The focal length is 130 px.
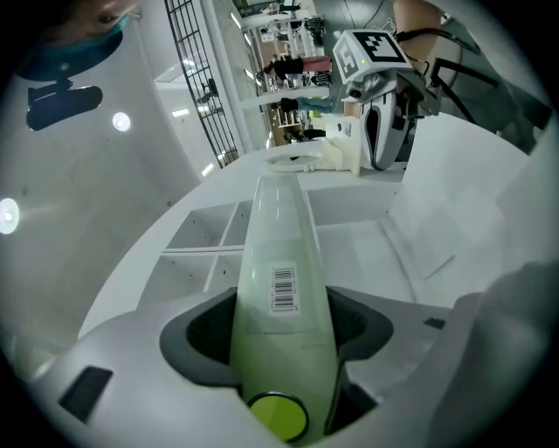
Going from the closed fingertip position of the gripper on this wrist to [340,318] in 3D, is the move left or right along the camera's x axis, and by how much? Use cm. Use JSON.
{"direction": "right", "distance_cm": 3.3}

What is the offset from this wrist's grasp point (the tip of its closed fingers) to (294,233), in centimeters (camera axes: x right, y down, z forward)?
(0.6, -4.4, 0.8)

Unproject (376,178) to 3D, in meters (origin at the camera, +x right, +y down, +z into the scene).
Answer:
(0.870, -0.393, 0.987)

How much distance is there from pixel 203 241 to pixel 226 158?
439.0 cm

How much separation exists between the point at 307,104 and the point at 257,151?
2.223 m

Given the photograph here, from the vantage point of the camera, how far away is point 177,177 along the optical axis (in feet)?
13.219

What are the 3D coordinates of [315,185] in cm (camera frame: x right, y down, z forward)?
(30.4, -31.5, 105.2)

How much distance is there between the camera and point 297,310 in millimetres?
77

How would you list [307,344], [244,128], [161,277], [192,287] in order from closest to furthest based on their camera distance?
[307,344], [161,277], [192,287], [244,128]

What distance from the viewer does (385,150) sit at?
0.133 m

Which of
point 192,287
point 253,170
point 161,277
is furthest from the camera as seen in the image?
point 253,170

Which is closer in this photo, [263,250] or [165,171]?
[263,250]

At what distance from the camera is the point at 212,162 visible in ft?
16.395

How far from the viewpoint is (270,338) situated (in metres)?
0.066

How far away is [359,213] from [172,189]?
5.702 metres

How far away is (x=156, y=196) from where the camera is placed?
11.522 feet

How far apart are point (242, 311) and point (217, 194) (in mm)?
1374

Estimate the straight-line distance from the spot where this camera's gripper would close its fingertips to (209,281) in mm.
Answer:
338

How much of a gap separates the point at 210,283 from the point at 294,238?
0.353 metres

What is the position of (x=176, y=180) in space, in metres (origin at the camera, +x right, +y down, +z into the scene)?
(-3.786, -1.570, 4.059)

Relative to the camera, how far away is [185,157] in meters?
3.923

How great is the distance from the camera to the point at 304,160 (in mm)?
1452

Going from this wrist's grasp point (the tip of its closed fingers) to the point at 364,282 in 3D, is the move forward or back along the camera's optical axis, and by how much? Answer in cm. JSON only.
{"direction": "forward", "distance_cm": 36.1}

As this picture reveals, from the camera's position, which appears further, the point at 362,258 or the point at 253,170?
the point at 253,170

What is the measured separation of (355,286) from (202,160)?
6.122 meters

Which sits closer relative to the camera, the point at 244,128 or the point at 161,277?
the point at 161,277

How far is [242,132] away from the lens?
3430 mm
